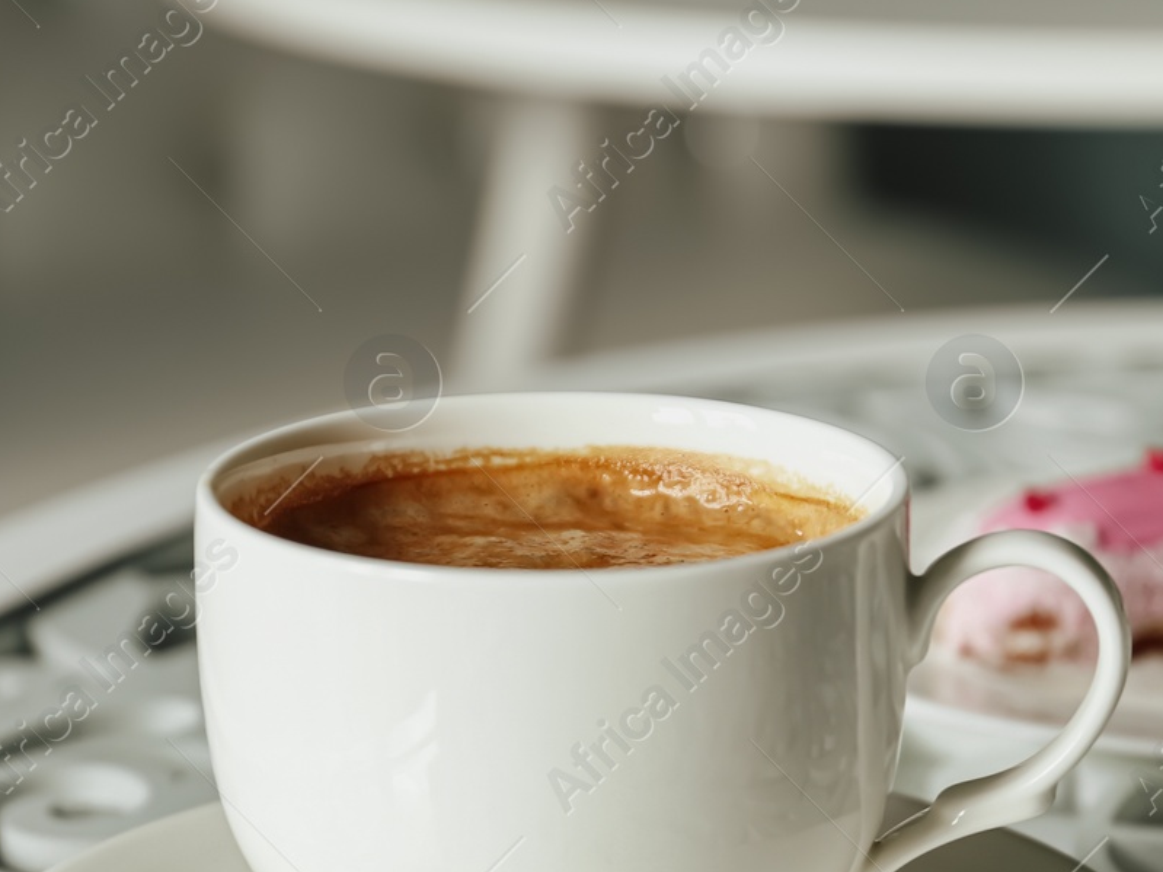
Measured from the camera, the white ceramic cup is 14.9 inches away.
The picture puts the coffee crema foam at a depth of 17.4 inches.
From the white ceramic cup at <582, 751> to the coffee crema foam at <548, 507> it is 2.7 inches.
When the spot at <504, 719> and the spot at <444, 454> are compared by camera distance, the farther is the spot at <444, 454>.
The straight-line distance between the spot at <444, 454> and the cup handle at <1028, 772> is 3.4 inches.
